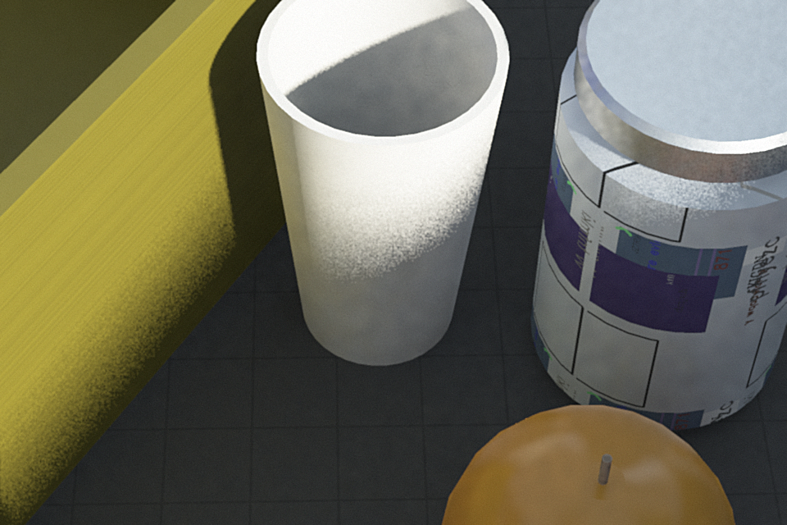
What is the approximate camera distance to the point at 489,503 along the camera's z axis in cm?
46.8

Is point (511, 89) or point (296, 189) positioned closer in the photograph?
point (296, 189)

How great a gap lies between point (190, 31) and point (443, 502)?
154mm

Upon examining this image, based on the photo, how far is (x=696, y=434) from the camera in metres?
0.557

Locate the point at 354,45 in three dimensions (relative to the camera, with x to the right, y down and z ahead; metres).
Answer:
(-0.011, -0.062, 0.534)

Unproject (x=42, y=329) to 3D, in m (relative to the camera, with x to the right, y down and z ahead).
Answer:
(-0.092, 0.018, 0.491)

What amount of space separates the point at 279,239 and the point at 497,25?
12.8 centimetres

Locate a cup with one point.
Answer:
[380, 192]

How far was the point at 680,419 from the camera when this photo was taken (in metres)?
0.546

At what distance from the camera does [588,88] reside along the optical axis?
1.558 feet

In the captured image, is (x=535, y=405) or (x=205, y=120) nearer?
(x=205, y=120)

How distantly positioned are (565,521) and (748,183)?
3.81 inches

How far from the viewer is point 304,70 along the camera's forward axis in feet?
1.735

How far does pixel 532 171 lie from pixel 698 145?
0.163 metres

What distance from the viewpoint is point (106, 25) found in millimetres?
655

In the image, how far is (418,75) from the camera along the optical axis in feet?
1.776

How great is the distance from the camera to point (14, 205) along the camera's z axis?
45.2 centimetres

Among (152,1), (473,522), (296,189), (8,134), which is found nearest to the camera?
(473,522)
